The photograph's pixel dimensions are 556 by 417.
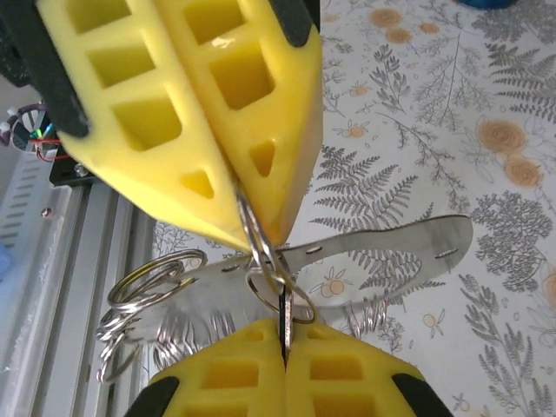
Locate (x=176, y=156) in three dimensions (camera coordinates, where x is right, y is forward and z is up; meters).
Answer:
(-0.018, 0.060, 0.009)

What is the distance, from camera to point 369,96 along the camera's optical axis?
1.150 feet

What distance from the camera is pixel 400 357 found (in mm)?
223

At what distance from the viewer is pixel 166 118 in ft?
0.212

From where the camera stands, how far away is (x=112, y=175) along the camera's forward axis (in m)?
0.061

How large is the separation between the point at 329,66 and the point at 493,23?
0.201m

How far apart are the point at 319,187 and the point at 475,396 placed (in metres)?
0.185

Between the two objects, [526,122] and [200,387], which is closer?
[200,387]

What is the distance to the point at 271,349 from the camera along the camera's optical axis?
2.90 inches

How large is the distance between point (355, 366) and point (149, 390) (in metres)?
0.040

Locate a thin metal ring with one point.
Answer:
(261, 252)

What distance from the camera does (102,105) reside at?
6.1 cm

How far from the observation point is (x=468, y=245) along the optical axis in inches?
9.99

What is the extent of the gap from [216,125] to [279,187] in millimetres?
16

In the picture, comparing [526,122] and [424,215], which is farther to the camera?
[526,122]

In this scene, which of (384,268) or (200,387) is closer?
(200,387)

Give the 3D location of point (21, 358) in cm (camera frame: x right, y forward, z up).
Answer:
(-19.2, 24.8, -11.1)

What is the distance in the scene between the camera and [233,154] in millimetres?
62
